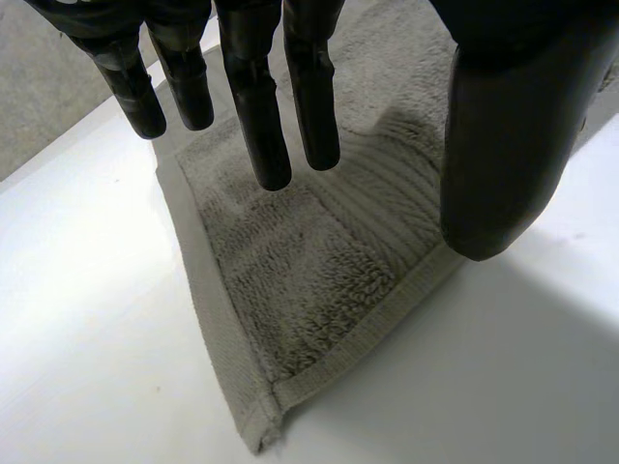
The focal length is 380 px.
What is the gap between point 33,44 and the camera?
0.538 m

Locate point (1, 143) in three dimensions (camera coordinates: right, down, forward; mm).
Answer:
(-469, -139, 571)

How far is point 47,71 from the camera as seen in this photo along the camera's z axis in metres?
0.558

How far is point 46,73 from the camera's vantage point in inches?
22.03

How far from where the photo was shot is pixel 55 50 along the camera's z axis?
0.552m

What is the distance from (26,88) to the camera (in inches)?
21.89

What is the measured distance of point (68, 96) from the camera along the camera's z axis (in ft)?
1.917

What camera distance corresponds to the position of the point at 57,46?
55.1 centimetres

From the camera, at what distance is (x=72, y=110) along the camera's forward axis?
594 mm

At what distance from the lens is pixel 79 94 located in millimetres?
590
